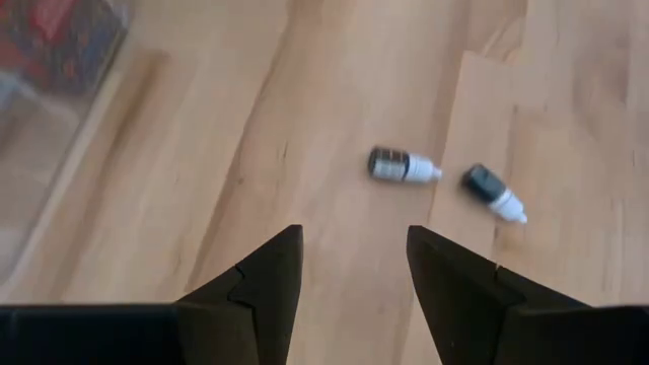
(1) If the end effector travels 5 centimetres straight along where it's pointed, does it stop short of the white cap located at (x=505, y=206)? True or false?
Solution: true
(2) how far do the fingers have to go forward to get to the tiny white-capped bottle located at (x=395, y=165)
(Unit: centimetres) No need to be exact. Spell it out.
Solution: eleven centimetres
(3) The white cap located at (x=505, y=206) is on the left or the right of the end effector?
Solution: right
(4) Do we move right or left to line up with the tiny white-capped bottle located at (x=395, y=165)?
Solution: right
